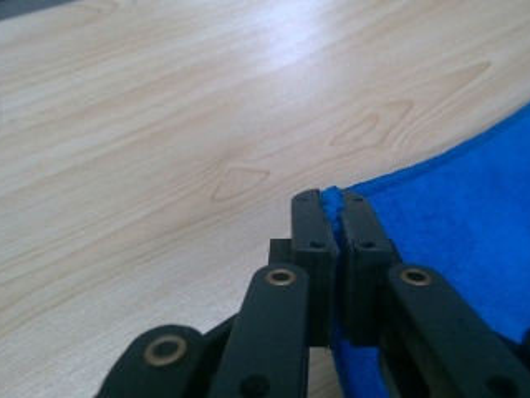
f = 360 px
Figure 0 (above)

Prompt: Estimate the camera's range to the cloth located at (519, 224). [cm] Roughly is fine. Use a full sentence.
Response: The z-distance from the camera to the cloth located at (519, 224) is 17 cm.

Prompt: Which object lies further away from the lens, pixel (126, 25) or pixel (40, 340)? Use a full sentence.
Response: Ranking pixel (126, 25) and pixel (40, 340) by depth, the farther comes out as pixel (126, 25).

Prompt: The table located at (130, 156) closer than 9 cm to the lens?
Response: No

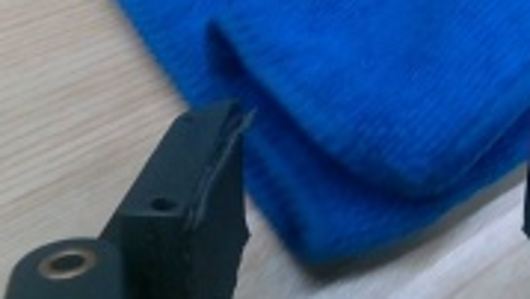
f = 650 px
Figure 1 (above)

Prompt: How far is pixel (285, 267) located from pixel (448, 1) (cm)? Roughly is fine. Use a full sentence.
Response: Going straight from pixel (285, 267) to pixel (448, 1) covers 7 cm.

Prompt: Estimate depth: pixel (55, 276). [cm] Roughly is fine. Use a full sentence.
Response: Pixel (55, 276) is at a depth of 7 cm.

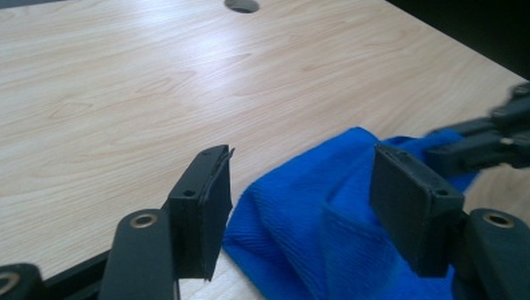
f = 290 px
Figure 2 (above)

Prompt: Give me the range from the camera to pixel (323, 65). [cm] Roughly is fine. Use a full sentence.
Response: The distance from the camera to pixel (323, 65) is 34 cm.

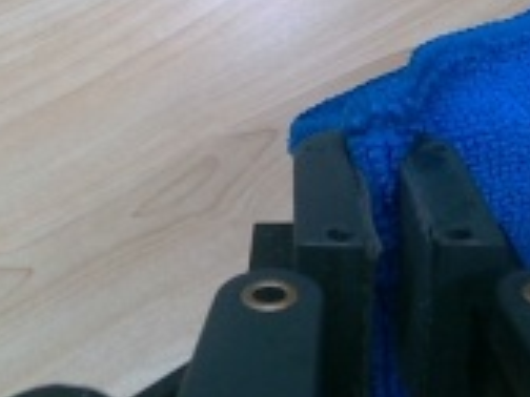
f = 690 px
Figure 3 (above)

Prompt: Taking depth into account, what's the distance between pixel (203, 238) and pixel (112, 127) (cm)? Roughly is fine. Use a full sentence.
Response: The distance of pixel (203, 238) from pixel (112, 127) is about 6 cm.

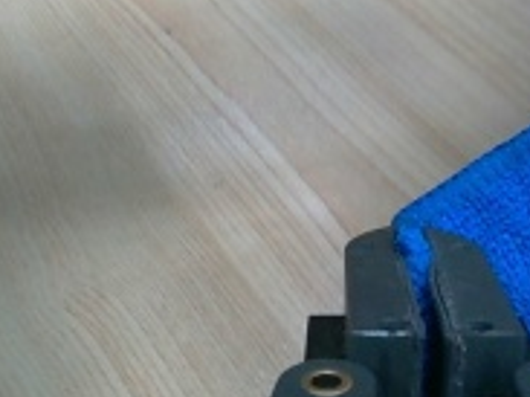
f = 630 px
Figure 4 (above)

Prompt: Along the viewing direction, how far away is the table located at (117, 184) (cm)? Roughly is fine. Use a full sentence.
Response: In this image, the depth of the table located at (117, 184) is roughly 18 cm.

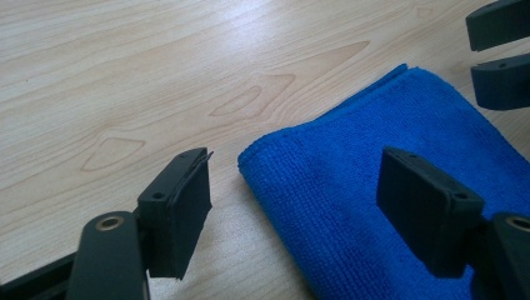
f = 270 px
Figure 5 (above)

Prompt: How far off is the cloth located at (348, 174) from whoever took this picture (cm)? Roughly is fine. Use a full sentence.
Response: The depth at the cloth located at (348, 174) is 13 cm.

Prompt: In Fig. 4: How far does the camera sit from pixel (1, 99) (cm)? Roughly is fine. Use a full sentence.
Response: Pixel (1, 99) appears at a camera distance of 20 cm.

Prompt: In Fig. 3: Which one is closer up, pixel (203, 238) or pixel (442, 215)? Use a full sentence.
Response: Of the two, pixel (203, 238) and pixel (442, 215), the one nearest the camera is pixel (442, 215).

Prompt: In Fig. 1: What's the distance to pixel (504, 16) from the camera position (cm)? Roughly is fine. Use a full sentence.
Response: The distance between the lens and pixel (504, 16) is 14 cm.

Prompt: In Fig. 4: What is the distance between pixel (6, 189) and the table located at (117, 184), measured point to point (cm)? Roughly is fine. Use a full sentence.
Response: The distance from pixel (6, 189) to the table located at (117, 184) is 3 cm.

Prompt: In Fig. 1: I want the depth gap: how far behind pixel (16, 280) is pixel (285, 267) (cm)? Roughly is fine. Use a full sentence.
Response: The camera's distance to pixel (285, 267) is greater than its distance to pixel (16, 280) by 6 cm.

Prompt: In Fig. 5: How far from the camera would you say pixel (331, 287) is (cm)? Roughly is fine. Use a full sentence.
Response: Relative to the camera, pixel (331, 287) sits at a depth of 11 cm.

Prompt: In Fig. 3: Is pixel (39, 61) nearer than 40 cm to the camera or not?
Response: Yes

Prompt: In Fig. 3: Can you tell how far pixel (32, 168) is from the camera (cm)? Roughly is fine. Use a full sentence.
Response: The range from the camera to pixel (32, 168) is 25 cm.

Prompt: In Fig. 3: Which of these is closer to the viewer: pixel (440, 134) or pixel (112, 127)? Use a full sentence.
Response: Of pixel (440, 134) and pixel (112, 127), nearest the camera position is pixel (440, 134).

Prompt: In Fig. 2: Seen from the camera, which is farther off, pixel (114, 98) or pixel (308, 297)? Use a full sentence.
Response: Seen from the camera, of pixel (114, 98) and pixel (308, 297) the further one is pixel (114, 98).

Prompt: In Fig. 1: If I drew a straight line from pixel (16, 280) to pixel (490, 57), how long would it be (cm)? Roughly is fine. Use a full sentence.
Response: The actual distance between pixel (16, 280) and pixel (490, 57) is close to 10 cm.

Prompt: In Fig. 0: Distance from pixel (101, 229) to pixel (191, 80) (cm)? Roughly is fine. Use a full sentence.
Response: The straight-line distance between pixel (191, 80) and pixel (101, 229) is 10 cm.

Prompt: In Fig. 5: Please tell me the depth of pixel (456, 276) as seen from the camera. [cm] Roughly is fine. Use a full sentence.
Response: In camera coordinates, pixel (456, 276) has a depth of 7 cm.

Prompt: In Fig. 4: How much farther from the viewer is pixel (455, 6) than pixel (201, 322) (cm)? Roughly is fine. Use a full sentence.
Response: Depth-wise, pixel (455, 6) exceeds pixel (201, 322) by 6 cm.

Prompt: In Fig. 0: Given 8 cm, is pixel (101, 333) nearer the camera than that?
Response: No

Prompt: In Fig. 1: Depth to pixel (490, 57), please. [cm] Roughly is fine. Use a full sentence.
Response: Pixel (490, 57) has a depth from the camera of 13 cm.

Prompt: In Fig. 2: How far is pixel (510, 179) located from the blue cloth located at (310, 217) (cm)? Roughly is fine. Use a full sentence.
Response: The vector from pixel (510, 179) to the blue cloth located at (310, 217) has a length of 23 cm.

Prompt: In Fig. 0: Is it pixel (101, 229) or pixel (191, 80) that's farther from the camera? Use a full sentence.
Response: Measured from the camera, the farther of pixel (101, 229) and pixel (191, 80) is pixel (191, 80).

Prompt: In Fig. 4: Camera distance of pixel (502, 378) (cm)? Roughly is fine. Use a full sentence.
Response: The depth of pixel (502, 378) is 7 cm.

